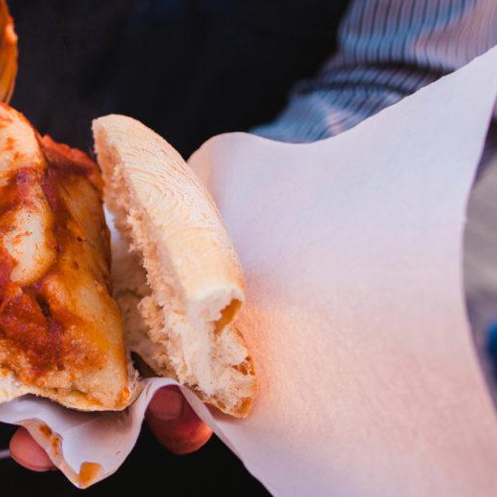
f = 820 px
Give me a length estimate for the bread roll at 173,267.
Answer:
11.6 cm
How far is the split bread roll at 64,273 away from the bread roll at 173,267?
Answer:
4.4 cm
How much distance separates the camera from the split bread roll at 64,273?
Answer:
30.2 cm
